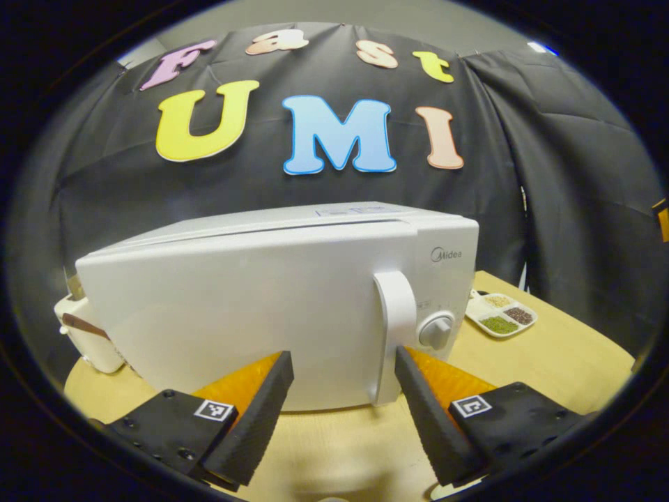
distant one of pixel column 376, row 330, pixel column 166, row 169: pixel column 166, row 169
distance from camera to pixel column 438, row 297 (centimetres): 18.4
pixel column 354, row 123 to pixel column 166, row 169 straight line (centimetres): 60.3
